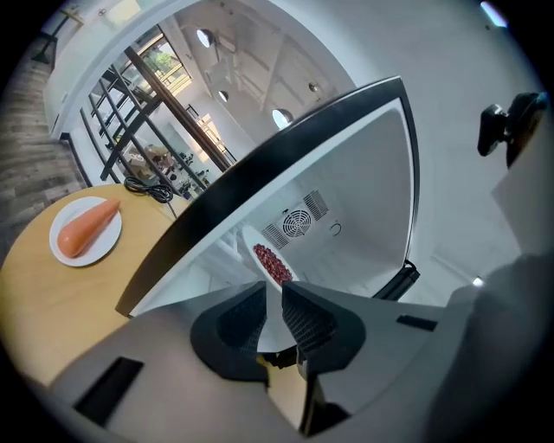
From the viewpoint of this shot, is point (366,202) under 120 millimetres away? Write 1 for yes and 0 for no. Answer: 0
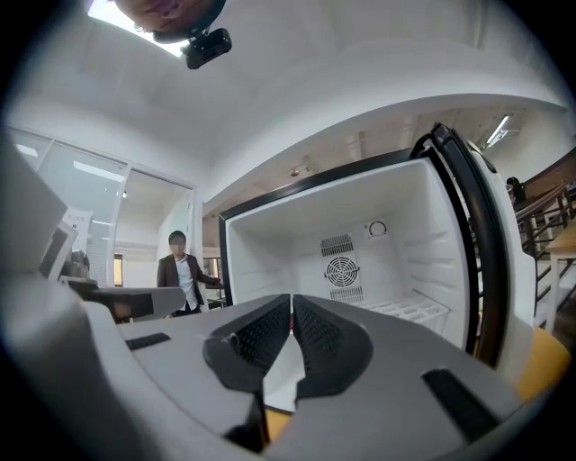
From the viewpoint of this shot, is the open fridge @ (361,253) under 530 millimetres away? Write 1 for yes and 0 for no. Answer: 1
